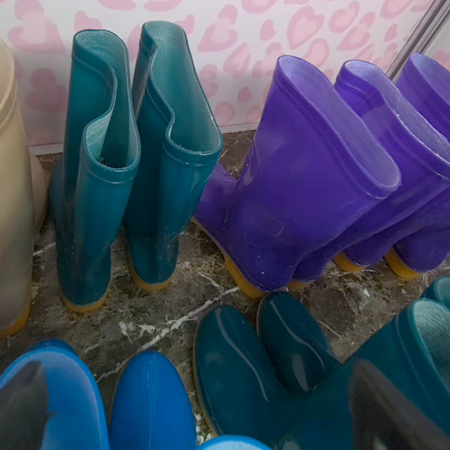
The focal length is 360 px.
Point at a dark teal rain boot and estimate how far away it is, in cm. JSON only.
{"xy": [180, 136], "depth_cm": 26.8}
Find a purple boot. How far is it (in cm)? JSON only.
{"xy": [316, 174], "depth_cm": 33.5}
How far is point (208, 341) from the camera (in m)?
0.410
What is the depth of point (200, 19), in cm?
55.8
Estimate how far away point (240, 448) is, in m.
0.147
